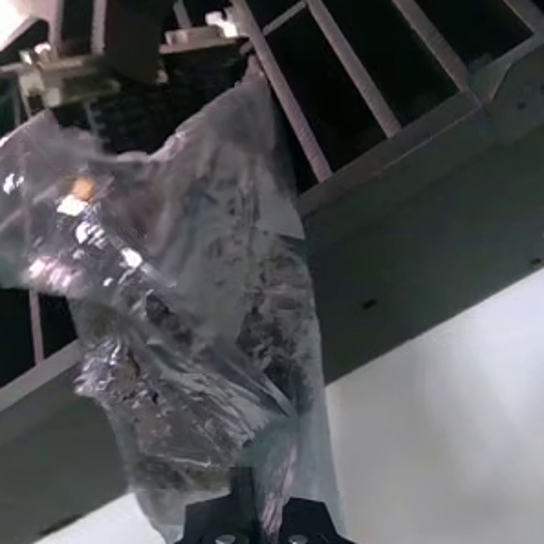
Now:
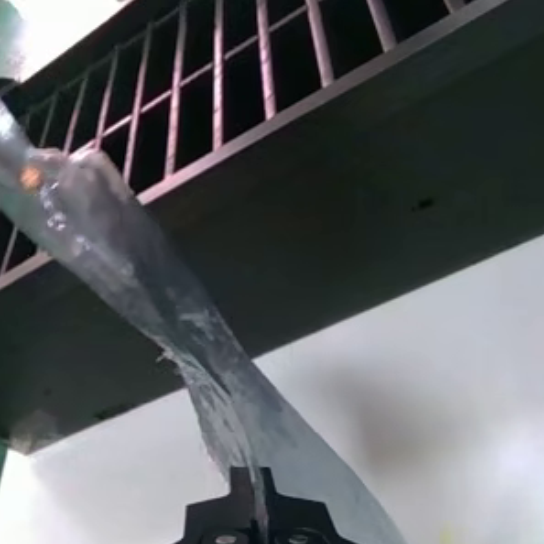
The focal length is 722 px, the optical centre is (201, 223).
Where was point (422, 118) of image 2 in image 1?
[363, 238]
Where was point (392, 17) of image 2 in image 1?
[303, 103]
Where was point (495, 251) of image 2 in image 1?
[432, 324]
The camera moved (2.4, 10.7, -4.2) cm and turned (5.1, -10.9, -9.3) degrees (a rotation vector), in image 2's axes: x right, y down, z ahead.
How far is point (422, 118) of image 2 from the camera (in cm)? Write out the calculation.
Match in image 1: (363, 238)
Lens distortion: small
Corrected for the turn = (363, 238) rotated by (-5.1, 10.9, 9.3) degrees = (507, 345)
Shift in y = 345 - 118 = 227 px
Pixels from centre = 345 - 223 = 122 px
Depth = (focal length × move down - pixels from centre × move ahead) / shift = (722 × 10.7 - 122 × (-4.2)) / 227 = (7725.4 - (-512.4)) / 227 = 8237.8 / 227 = 36.3 cm
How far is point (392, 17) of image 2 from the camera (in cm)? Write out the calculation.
Match in image 1: (303, 103)
Lens distortion: small
Corrected for the turn = (303, 103) rotated by (-5.1, 10.9, 9.3) degrees = (460, 194)
Shift in y = 194 - 17 = 177 px
Pixels from centre = 194 - 223 = -29 px
Depth = (focal length × move down - pixels from centre × move ahead) / shift = (722 × 10.7 - (-29) × (-4.2)) / 177 = (7725.4 - 121.8) / 177 = 7603.6 / 177 = 43.0 cm
